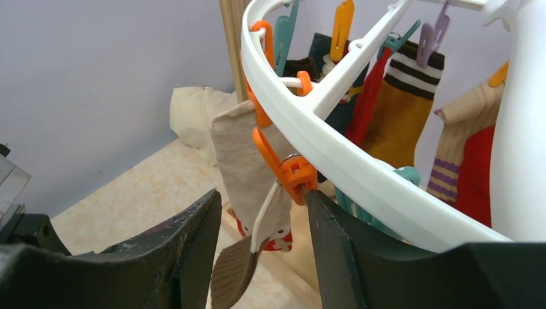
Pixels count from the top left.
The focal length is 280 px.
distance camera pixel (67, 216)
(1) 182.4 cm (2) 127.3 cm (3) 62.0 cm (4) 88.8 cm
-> 3
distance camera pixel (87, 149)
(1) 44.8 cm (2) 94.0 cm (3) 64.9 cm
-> 3
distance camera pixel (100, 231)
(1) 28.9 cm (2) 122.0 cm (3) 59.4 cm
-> 3
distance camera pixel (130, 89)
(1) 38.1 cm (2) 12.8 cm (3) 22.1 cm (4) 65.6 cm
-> 4
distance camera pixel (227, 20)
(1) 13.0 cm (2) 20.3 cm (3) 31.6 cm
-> 3
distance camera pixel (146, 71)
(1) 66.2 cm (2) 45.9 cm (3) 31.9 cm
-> 1
